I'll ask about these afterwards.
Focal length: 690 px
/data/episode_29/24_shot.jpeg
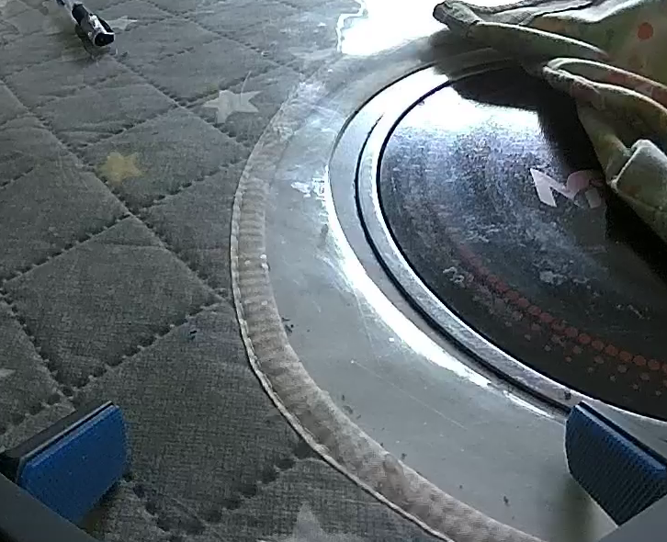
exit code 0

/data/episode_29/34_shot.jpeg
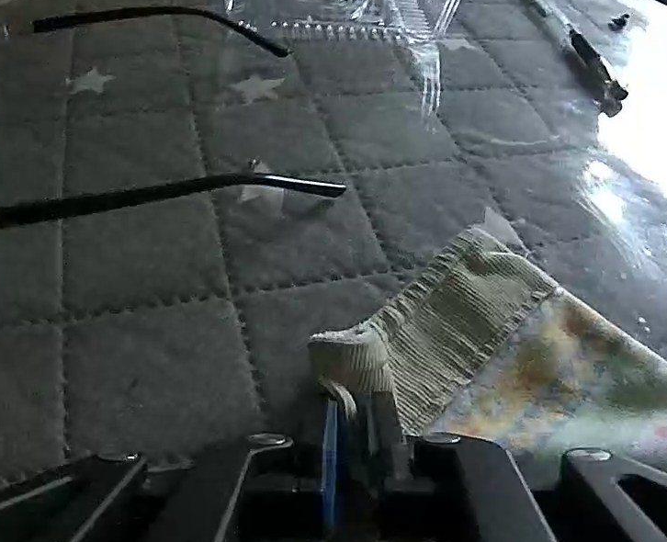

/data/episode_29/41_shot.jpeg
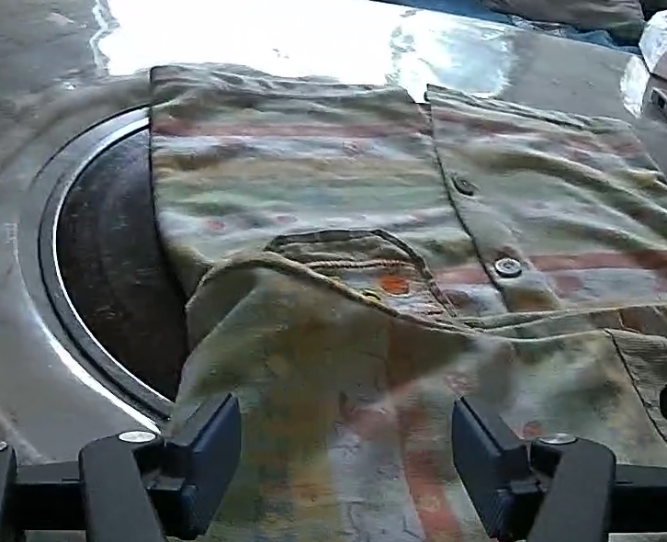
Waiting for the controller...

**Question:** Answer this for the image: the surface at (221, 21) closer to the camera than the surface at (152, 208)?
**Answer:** no

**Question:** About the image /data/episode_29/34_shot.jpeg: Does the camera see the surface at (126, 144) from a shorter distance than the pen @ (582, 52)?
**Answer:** yes

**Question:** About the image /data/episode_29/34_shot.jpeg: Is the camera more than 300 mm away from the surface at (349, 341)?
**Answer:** no

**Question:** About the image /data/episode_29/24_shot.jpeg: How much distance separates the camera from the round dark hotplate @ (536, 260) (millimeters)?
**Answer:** Around 212 mm.

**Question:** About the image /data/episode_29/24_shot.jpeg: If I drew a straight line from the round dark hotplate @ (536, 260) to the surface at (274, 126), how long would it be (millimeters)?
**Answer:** Looks like 122 mm.

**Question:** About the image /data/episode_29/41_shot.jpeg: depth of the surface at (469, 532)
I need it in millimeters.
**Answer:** 190 mm or so.

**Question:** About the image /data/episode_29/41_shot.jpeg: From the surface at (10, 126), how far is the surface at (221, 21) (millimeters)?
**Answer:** My estimate is 215 mm.

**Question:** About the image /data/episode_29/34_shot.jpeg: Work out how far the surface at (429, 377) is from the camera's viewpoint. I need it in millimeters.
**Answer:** 198 mm or so.

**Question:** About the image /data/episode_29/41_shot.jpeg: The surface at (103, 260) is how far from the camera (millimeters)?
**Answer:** I'd estimate 270 mm.

